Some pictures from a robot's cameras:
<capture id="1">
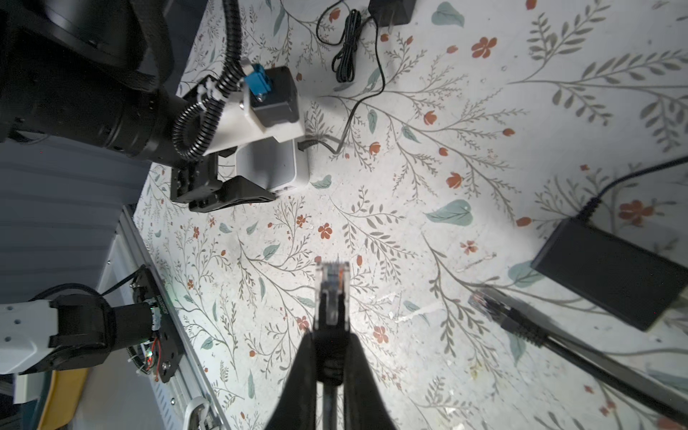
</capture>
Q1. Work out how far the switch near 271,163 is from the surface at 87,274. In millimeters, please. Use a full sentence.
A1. Measured in 3D, the distance from the switch near 271,163 to the surface at 87,274 is 675 millimetres.

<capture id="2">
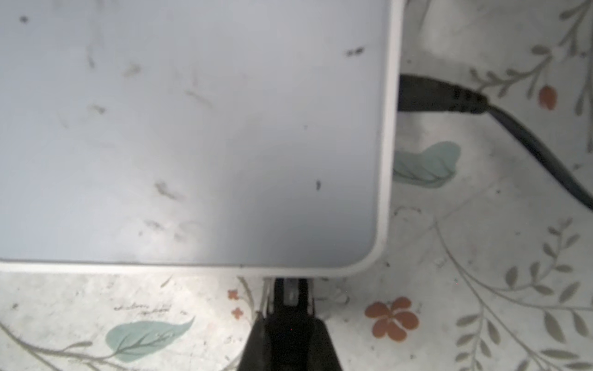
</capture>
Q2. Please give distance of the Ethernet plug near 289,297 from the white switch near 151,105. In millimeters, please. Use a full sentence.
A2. The actual distance between the Ethernet plug near 289,297 and the white switch near 151,105 is close to 59 millimetres.

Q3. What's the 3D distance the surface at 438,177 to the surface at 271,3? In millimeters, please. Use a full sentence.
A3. The 3D distance between the surface at 438,177 and the surface at 271,3 comes to 65 millimetres.

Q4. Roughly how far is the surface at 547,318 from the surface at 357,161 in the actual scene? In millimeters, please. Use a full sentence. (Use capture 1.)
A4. A string stretched from the surface at 547,318 to the surface at 357,161 would measure 180 millimetres.

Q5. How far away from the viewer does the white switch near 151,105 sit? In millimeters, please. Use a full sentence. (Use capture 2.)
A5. The camera sees the white switch near 151,105 at a depth of 70 millimetres.

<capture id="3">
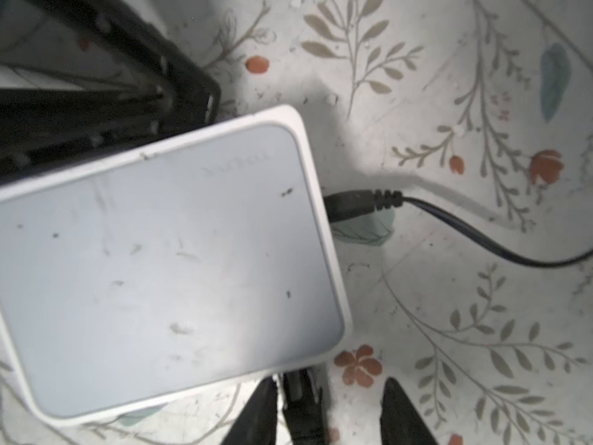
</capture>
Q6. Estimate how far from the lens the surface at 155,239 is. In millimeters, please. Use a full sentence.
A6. The distance from the camera to the surface at 155,239 is 90 millimetres.

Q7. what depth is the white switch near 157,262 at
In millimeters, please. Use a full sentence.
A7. The z-distance from the camera to the white switch near 157,262 is 90 millimetres.

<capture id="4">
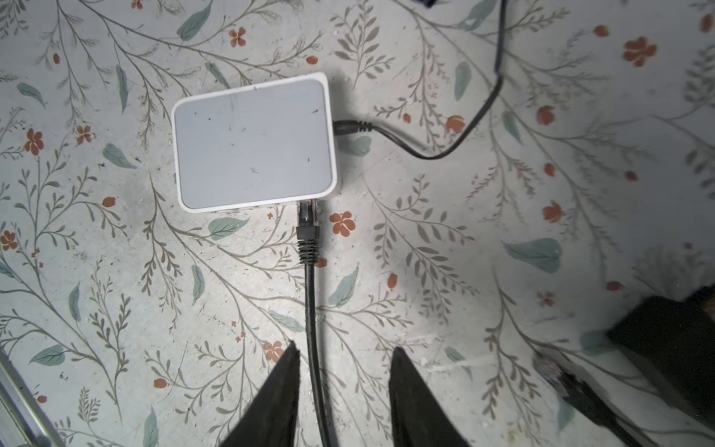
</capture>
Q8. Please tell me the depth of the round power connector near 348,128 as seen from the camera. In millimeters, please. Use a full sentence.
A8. The range from the camera to the round power connector near 348,128 is 156 millimetres.

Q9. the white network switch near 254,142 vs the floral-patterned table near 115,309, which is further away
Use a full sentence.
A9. Out of the white network switch near 254,142 and the floral-patterned table near 115,309, the one further from the camera is the floral-patterned table.

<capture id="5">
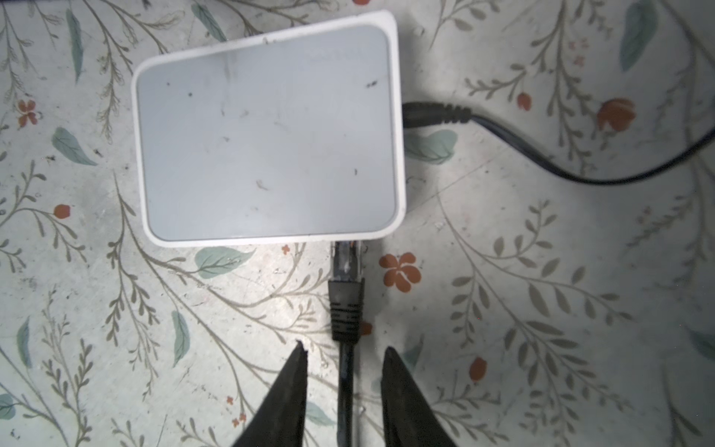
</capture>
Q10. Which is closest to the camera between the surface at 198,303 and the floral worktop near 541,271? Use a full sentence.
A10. Of the floral worktop near 541,271 and the surface at 198,303, the one nearer the lens is the floral worktop near 541,271.

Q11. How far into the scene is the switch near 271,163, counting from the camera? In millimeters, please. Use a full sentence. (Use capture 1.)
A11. Seen from the camera, the switch near 271,163 lies at a depth of 279 millimetres.

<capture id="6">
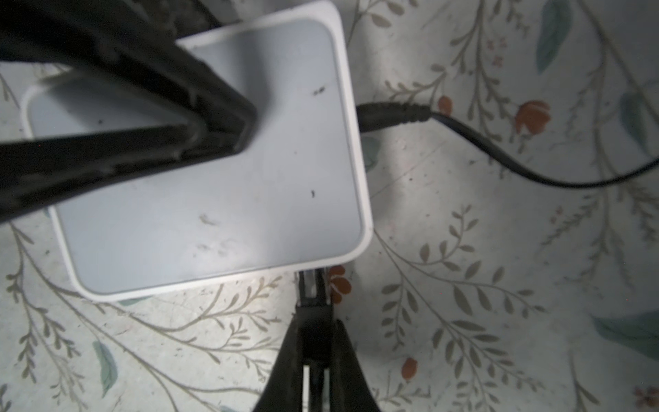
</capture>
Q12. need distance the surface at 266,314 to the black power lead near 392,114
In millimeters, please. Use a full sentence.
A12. The surface at 266,314 and the black power lead near 392,114 sit about 91 millimetres from each other.

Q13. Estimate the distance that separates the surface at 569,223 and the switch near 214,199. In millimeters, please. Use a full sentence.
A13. The vector from the surface at 569,223 to the switch near 214,199 has a length of 128 millimetres.

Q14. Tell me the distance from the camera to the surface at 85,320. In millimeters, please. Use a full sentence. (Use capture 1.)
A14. From the lens, the surface at 85,320 is about 333 millimetres away.

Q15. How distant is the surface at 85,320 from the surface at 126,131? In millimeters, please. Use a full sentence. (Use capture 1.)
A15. The vector from the surface at 126,131 to the surface at 85,320 has a length of 318 millimetres.

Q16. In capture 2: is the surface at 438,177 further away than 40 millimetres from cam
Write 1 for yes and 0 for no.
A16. 1

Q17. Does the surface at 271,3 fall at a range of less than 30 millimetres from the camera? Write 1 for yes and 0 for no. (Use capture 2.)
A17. 0

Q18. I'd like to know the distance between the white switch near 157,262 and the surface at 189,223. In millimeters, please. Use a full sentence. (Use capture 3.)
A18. The segment joining the white switch near 157,262 and the surface at 189,223 has a length of 15 millimetres.

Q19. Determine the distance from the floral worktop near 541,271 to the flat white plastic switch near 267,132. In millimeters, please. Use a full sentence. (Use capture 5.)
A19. A string stretched from the floral worktop near 541,271 to the flat white plastic switch near 267,132 would measure 114 millimetres.

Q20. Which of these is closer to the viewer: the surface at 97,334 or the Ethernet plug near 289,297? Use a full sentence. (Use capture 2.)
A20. When the surface at 97,334 and the Ethernet plug near 289,297 are compared by distance to the camera, the closer is the Ethernet plug near 289,297.

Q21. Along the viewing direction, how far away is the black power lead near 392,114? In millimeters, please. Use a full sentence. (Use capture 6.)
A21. Looking through the camera, the black power lead near 392,114 is about 83 millimetres away.

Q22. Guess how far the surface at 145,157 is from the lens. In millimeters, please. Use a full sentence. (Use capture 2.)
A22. The surface at 145,157 lies at roughly 74 millimetres from the camera.

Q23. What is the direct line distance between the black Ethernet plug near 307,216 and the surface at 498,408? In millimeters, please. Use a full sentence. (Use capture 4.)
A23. The Euclidean distance from the black Ethernet plug near 307,216 to the surface at 498,408 measures 165 millimetres.

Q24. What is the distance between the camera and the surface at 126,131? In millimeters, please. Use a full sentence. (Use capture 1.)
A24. The surface at 126,131 has a depth from the camera of 173 millimetres.

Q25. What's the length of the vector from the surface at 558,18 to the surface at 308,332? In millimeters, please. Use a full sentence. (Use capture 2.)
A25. The straight-line distance between the surface at 558,18 and the surface at 308,332 is 102 millimetres.

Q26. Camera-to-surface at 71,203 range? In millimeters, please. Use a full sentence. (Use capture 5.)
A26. In camera coordinates, the surface at 71,203 has a depth of 135 millimetres.

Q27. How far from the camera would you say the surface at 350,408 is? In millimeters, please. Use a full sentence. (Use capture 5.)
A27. The camera is separated from the surface at 350,408 by 105 millimetres.

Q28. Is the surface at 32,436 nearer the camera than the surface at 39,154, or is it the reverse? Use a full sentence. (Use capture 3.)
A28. Out of the surface at 32,436 and the surface at 39,154, closest to the camera is the surface at 39,154.

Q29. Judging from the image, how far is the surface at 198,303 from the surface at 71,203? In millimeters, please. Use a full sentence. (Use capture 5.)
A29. Measured point to point, the surface at 198,303 and the surface at 71,203 are 89 millimetres apart.

